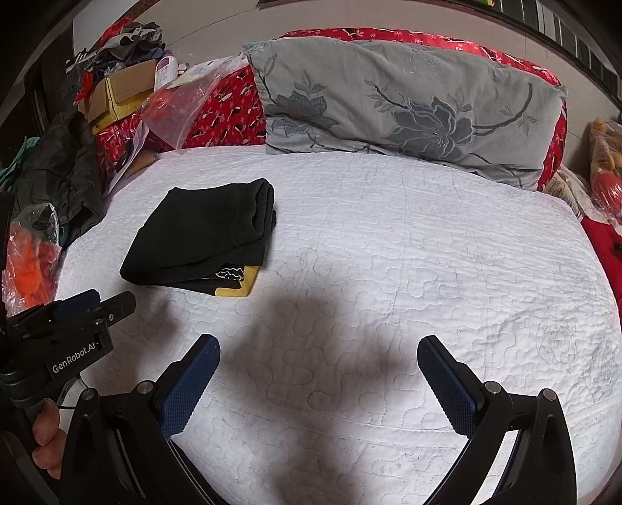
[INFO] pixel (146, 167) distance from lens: 21 inches
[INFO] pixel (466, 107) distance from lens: 11 inches
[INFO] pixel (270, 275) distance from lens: 9 inches
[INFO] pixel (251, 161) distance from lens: 17 inches
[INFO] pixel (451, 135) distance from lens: 13 inches
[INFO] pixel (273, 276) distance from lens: 9 inches
